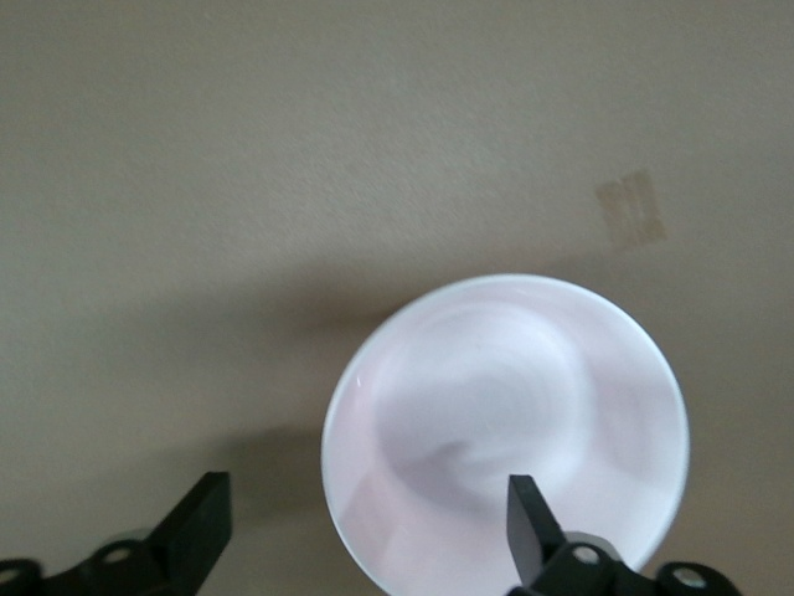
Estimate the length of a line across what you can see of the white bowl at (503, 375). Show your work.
Actual size ≈ 12.8 cm
Edge pixels: (323, 469), (681, 398)
Size in the image = √((681 - 323)² + (469 - 398)²) = 365 px
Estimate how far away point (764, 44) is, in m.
0.184
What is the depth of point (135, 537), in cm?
19.1
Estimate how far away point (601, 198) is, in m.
0.188
